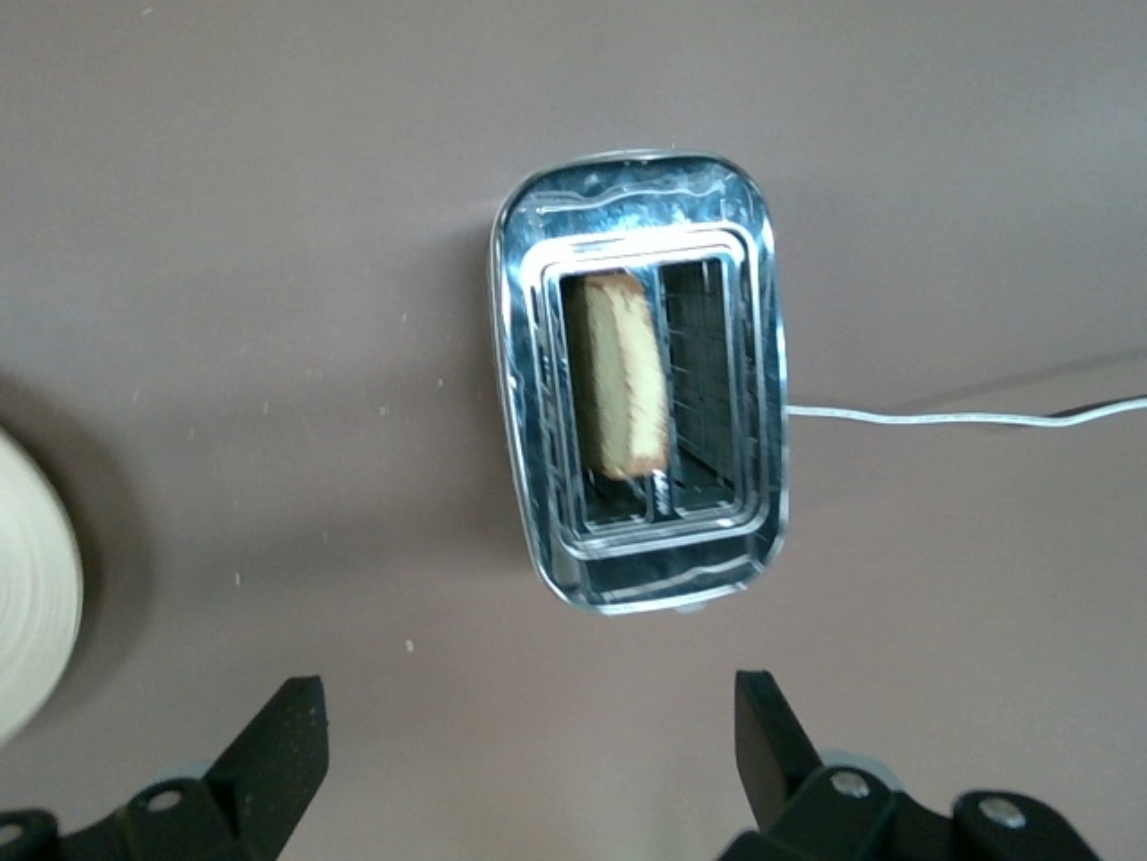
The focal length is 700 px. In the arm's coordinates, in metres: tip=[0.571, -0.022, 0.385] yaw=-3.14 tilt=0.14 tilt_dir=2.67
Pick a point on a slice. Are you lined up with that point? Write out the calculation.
Slice: at (612, 336)
Going straight down, the gripper lands at: (497, 422)
Offset right in the picture ≈ 0.053 m
Offset up in the picture ≈ 0.074 m
Picture right, in the arm's axes = (cos(yaw), sin(yaw)) = (cos(-3.14), sin(-3.14)) = (-1.000, -0.002)
Picture up, in the arm's axes = (-sin(yaw), cos(yaw)) = (0.002, -1.000)
Move = offset right × picture right + offset up × picture up = 0.053 × (-1.000, -0.002) + 0.074 × (0.002, -1.000) = (-0.053, -0.074) m
Target = tip + move = (0.571, -0.022) + (-0.053, -0.074) = (0.518, -0.096) m
Length of the move = √((-0.053)² + (-0.074)²) = 0.091 m
Lined up (within 0.02 m)? 0.091 ≥ 0.02, so no
